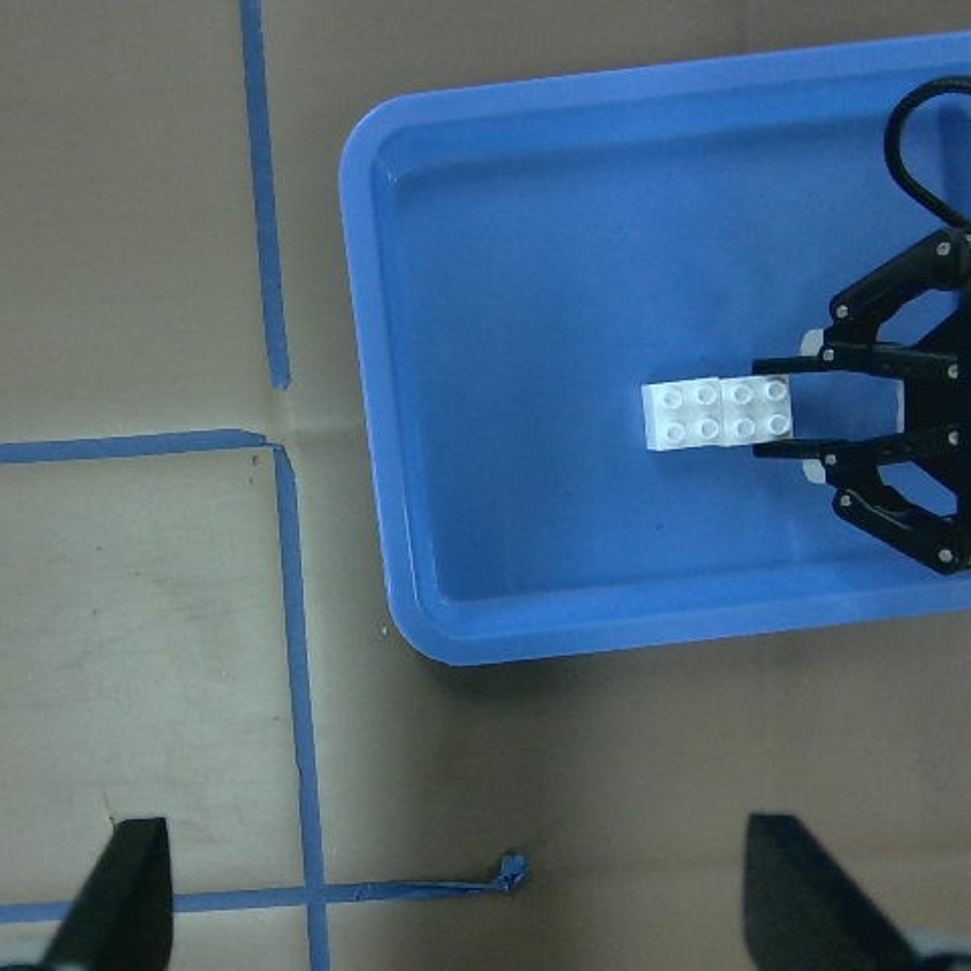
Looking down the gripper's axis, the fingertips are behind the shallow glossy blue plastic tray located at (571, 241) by 0.318m.
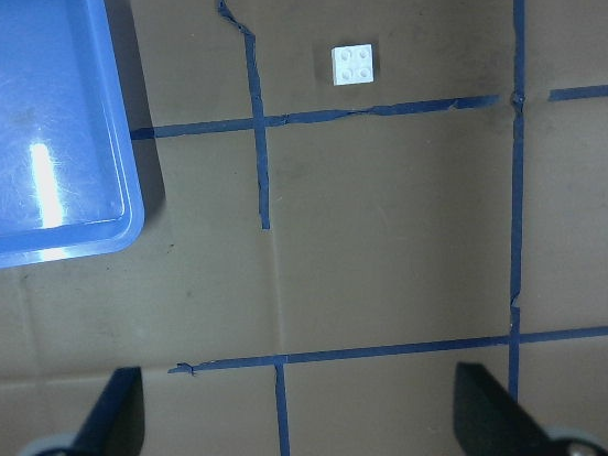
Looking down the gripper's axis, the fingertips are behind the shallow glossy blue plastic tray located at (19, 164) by 0.325m.
